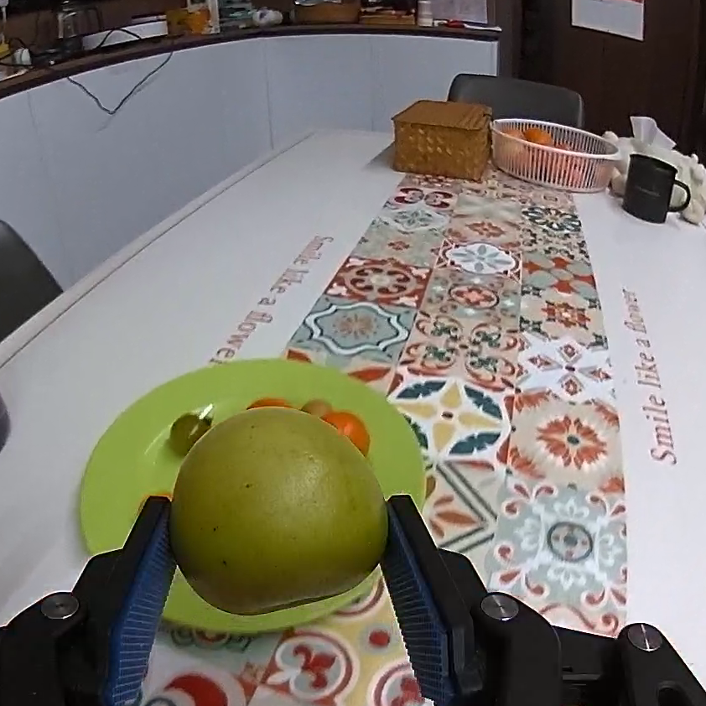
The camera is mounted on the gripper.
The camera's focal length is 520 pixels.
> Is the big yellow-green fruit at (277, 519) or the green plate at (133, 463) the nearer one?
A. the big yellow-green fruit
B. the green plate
A. the big yellow-green fruit
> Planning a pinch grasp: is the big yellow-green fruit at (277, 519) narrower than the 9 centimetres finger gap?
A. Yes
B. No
A. Yes
